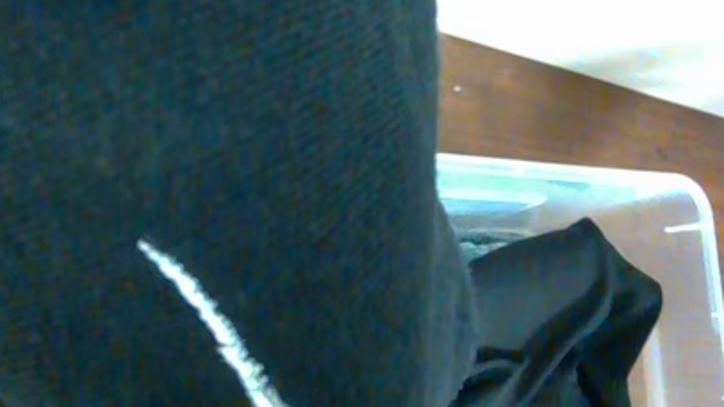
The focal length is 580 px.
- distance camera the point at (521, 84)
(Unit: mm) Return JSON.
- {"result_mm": 545}
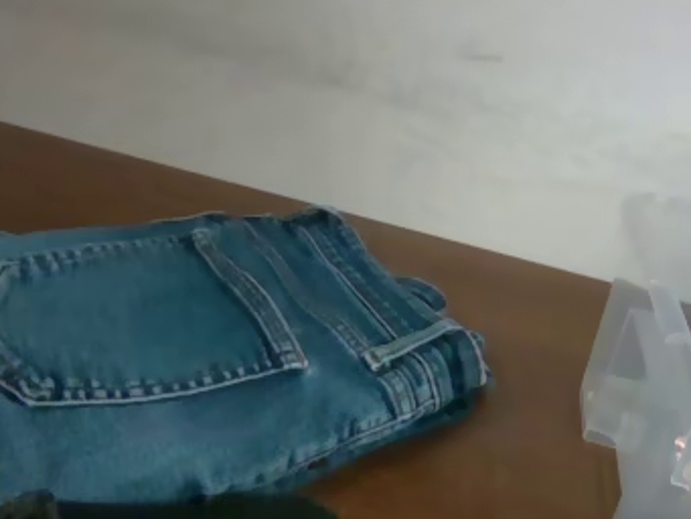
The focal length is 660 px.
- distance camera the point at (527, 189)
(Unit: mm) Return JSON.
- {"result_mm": 593}
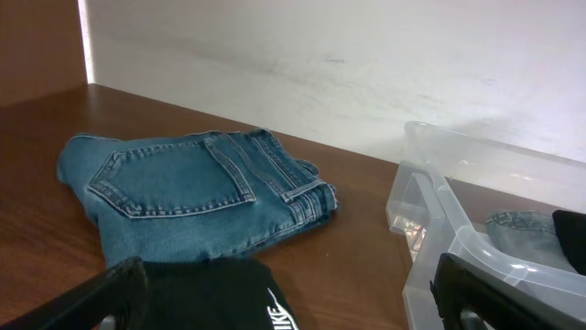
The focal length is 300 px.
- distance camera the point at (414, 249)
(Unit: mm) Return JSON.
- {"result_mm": 379}
